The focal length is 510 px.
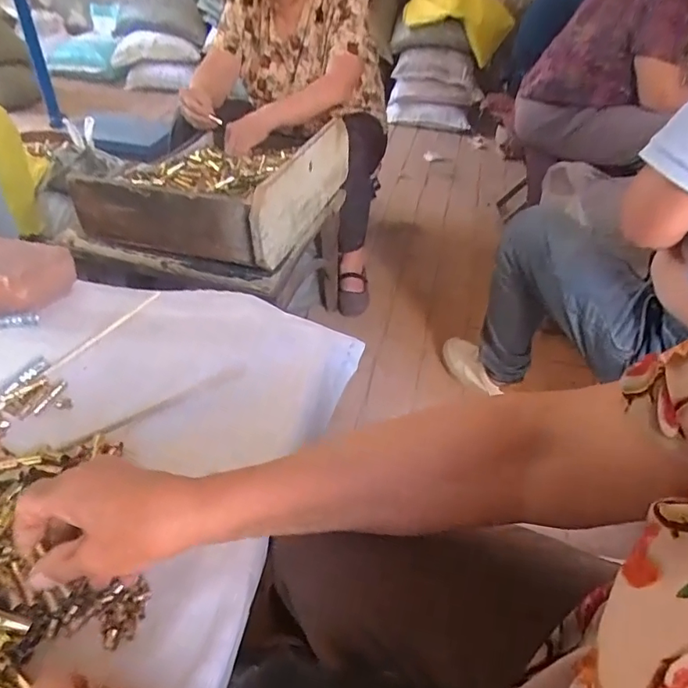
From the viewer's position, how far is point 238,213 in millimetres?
848

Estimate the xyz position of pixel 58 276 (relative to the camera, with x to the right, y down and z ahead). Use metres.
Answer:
(-0.330, -0.077, 0.618)

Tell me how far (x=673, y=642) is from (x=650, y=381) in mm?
120

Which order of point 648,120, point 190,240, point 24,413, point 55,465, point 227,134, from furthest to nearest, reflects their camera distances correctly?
point 648,120
point 227,134
point 190,240
point 24,413
point 55,465

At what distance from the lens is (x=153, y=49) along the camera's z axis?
245.5 centimetres

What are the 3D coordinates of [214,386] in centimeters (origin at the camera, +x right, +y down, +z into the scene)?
(-11.6, 3.9, 46.9)

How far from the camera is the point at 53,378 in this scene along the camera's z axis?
50.8 cm

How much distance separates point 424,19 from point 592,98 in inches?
42.49

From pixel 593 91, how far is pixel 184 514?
171.2cm

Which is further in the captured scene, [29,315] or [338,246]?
[338,246]

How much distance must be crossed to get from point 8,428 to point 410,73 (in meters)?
2.472

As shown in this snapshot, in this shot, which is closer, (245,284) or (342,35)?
(245,284)

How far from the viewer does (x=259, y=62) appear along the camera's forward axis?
4.500ft

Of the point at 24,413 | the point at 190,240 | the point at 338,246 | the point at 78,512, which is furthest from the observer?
the point at 338,246

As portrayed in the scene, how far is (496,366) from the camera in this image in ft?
3.917

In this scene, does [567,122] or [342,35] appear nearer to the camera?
[342,35]

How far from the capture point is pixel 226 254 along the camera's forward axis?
91.3 cm

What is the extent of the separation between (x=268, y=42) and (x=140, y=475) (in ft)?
4.361

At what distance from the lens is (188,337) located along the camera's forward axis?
1.739 ft

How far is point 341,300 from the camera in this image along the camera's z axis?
1.464 meters

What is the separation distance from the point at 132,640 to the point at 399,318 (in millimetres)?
1232

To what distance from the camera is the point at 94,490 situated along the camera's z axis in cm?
30.3

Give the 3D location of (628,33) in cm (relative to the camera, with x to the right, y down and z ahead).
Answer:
(75.2, -81.8, 137.8)
